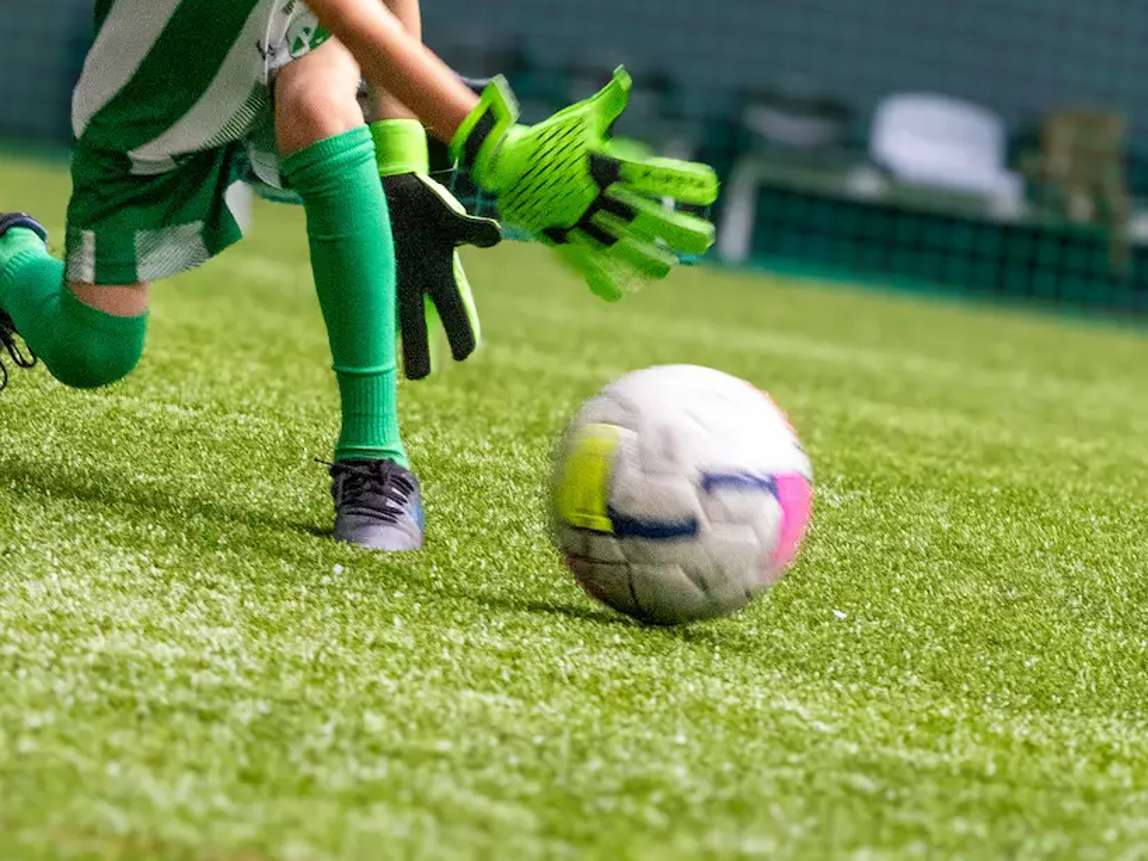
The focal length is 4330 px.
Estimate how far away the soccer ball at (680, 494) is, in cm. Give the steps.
Edges: (548, 494), (812, 494)
True span ≈ 23.3 cm
Span in the image = 812 - 548 = 264 px
Depth = focal length · true span / span in the image = 4330 · 23.3 / 264 = 382.2 cm
